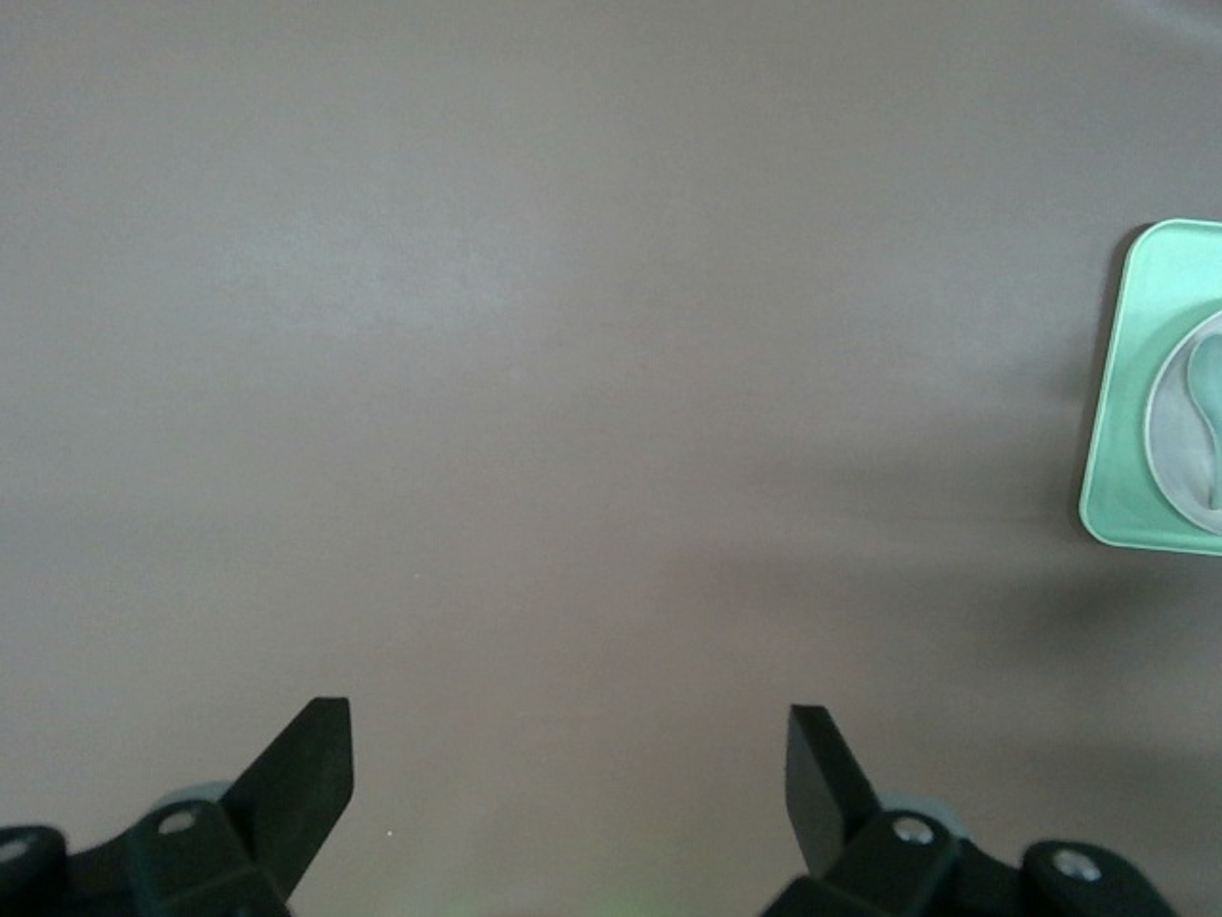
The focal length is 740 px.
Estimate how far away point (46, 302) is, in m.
0.611
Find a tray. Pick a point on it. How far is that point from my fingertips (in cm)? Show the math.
Where the fingertips would meet: pixel (570, 746), depth ~ 16.4 cm
Tray: pixel (1129, 419), depth ~ 60.7 cm
Ahead = object depth - fingertip depth = 60.7 - 16.4 = 44.3 cm
Right of the fingertips ~ 43.4 cm
Down from the fingertips ~ -10.1 cm
Straight-line distance = sqrt(ahead**2 + right**2 + down**2) = sqrt(44.3**2 + 43.4**2 + (-10.1)**2) = 62.8 cm
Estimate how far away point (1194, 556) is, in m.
0.626
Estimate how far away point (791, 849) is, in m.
0.665
